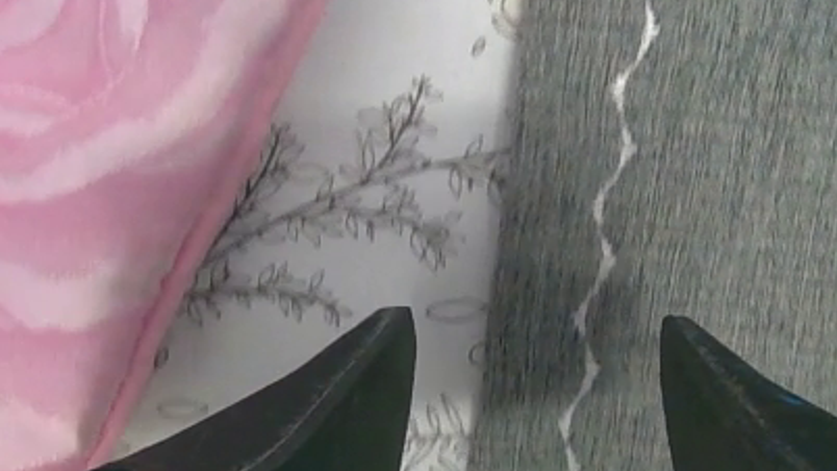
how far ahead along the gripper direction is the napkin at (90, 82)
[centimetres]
1.1 centimetres
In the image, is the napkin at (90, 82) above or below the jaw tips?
above
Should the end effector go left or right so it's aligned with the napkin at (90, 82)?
left
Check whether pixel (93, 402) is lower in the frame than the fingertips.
yes
